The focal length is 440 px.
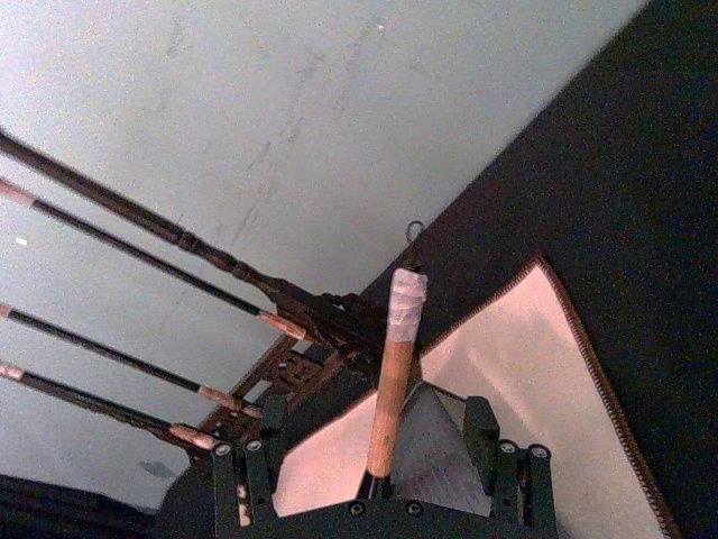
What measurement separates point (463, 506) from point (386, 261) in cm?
32.6

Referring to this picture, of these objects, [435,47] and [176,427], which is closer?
[435,47]

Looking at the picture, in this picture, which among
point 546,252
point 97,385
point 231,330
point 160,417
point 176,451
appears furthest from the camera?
point 176,451

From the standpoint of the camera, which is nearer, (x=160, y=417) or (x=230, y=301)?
(x=230, y=301)

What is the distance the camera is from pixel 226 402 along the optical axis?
389 mm

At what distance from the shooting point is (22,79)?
1.258 feet

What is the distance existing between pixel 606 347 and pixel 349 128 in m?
0.281

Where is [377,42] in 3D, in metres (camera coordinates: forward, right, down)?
(0.357, 0.017, -0.185)

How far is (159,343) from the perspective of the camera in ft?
2.018

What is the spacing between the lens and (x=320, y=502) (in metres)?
0.394

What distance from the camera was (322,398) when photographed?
47.9cm

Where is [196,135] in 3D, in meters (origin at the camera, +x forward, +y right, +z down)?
(0.413, -0.150, -0.126)

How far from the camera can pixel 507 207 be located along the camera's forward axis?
0.362m

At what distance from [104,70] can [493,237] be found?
0.359 meters

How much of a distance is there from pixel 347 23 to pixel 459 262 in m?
0.217

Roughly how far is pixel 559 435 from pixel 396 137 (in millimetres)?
286

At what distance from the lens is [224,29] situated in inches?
13.91

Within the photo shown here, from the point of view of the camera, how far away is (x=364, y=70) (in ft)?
1.220

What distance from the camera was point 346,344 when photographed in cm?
32.6

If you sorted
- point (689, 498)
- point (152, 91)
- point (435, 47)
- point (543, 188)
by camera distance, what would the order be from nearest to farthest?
point (689, 498), point (543, 188), point (435, 47), point (152, 91)

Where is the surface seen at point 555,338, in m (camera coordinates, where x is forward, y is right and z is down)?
(0.257, 0.116, 0.040)

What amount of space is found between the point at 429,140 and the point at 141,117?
0.265 metres

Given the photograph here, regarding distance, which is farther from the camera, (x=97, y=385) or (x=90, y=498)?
(x=90, y=498)
